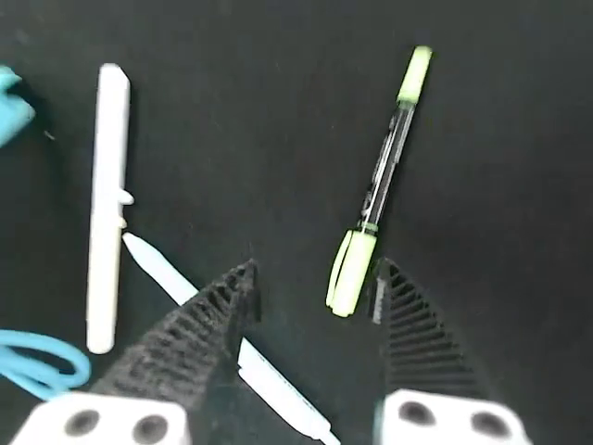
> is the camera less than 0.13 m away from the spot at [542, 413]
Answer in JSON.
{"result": false}
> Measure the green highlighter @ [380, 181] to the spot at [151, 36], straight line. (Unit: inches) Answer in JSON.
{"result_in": 5.6}
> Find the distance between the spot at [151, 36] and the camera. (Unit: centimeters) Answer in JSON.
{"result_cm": 22.2}
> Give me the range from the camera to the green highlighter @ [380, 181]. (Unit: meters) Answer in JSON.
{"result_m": 0.212}
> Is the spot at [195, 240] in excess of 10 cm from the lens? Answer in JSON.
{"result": true}
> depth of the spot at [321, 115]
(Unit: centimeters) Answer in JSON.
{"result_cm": 22.0}
